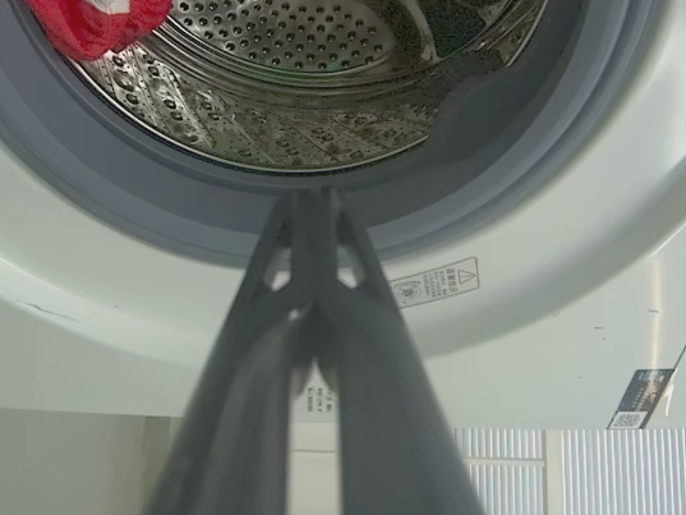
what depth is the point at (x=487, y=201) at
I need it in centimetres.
Depth: 34.9 cm.
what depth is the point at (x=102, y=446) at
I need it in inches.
About 53.4 in from the camera.
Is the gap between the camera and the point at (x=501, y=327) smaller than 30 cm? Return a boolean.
False
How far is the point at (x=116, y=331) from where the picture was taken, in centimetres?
40.9 cm or so.
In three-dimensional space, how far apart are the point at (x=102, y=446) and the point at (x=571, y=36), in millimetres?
Somewhere around 1326 mm.
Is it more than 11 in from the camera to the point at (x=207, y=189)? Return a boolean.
True
